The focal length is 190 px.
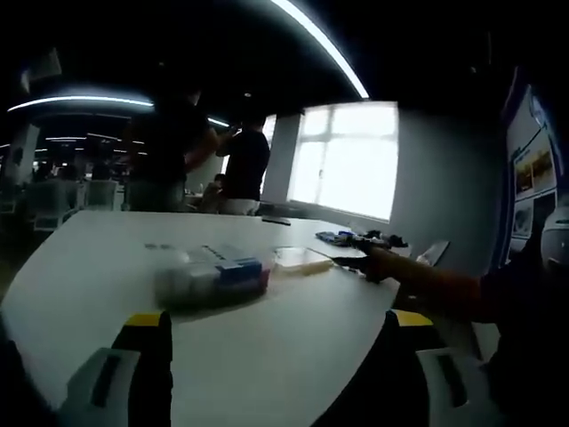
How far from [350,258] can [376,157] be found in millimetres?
2328

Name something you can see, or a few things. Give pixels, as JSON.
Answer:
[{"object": "white table", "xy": [107, 258]}]

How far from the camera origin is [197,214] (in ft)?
3.656

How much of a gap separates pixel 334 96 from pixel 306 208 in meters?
2.141

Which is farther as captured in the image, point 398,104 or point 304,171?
point 304,171

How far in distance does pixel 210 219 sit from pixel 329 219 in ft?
7.135

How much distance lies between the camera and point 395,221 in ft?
7.037

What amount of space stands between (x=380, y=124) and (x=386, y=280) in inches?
103.07

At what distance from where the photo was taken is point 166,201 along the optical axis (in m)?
1.083

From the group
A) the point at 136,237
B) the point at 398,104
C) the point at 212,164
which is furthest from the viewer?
the point at 212,164

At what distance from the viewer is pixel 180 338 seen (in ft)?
0.587

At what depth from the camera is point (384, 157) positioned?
7.284ft

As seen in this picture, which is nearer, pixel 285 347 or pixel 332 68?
pixel 285 347

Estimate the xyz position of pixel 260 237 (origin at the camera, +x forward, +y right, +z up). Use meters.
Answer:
(0.820, -0.095, -0.059)

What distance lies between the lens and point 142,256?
1.216 ft

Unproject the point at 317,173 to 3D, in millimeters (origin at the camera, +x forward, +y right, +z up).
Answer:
(3034, 604, 862)

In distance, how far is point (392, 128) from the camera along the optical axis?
2.080 metres

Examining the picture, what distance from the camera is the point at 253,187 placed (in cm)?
152.7
